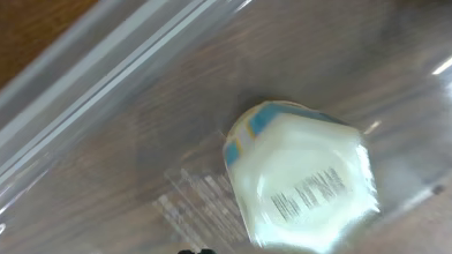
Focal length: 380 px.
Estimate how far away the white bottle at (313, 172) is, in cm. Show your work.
Physical span ~ 3.7 cm
Opposite edges: (237, 196), (367, 156)
Apparent span = sqrt((367 - 237)**2 + (196 - 156)**2) = 136 px
Distance from the camera = focal length * physical span / apparent span = 380 * 3.7 / 136 = 10.3 cm
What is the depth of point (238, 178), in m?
0.109
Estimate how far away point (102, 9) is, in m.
0.145
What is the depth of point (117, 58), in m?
0.149
